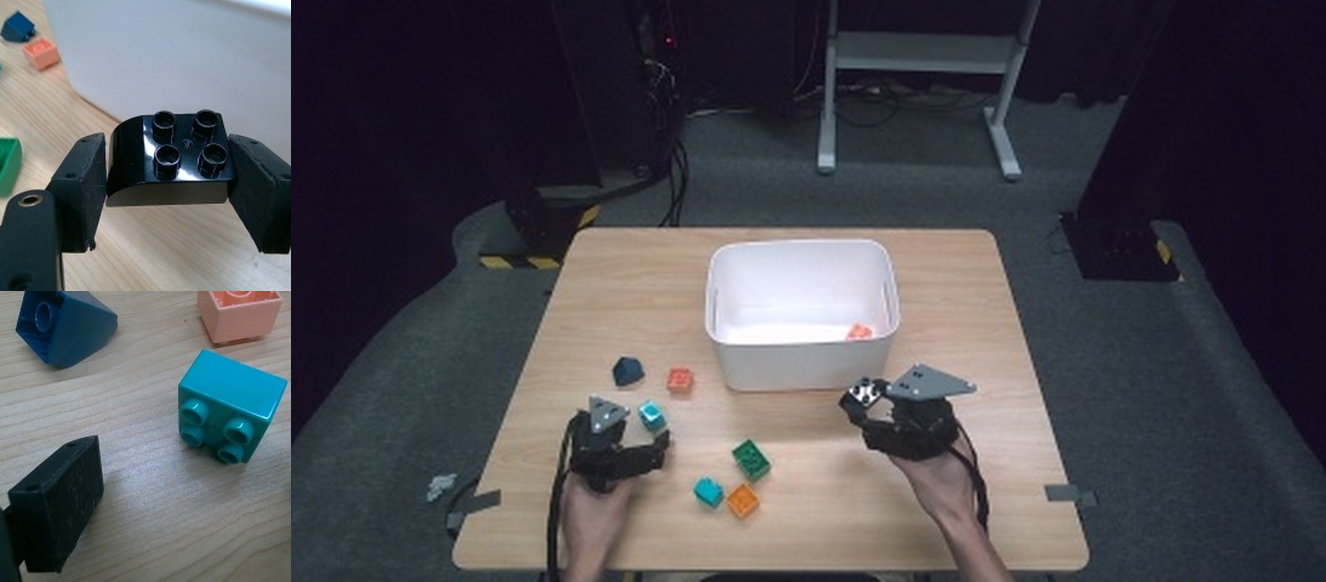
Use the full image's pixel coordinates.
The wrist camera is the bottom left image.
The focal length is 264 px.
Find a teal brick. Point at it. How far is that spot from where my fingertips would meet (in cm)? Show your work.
Where the fingertips would meet: at (202, 454), depth ≈ 11.4 cm
Teal brick: at (232, 412), depth ≈ 8.5 cm
Ahead = object depth - fingertip depth = 8.5 - 11.4 = -2.9 cm
Right of the fingertips ≈ 0.7 cm
Down from the fingertips ≈ -1.5 cm
Distance = sqrt(ahead^2 + right^2 + down^2) = sqrt((-2.9)^2 + 0.7^2 + (-1.5)^2) = 3.3 cm
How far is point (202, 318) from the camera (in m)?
0.150
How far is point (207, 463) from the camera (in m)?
0.108
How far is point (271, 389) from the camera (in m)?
0.086
